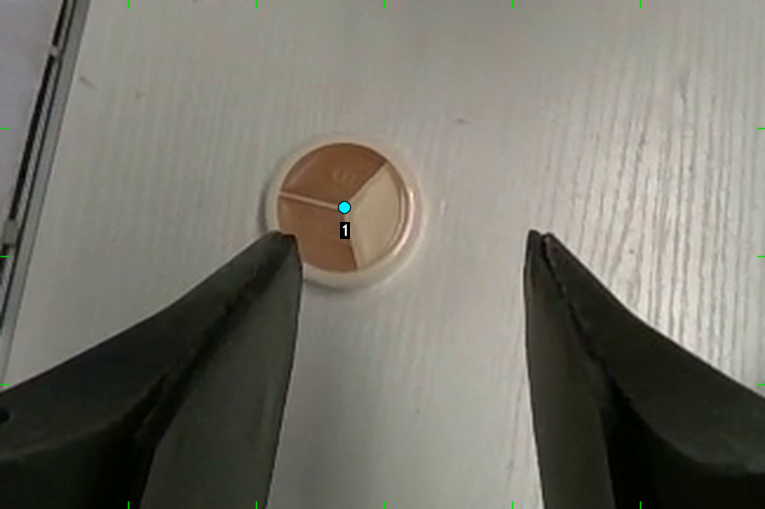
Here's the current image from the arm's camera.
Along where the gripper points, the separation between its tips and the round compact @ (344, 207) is 8.9 cm.
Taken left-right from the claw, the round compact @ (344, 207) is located 2.8 cm left.
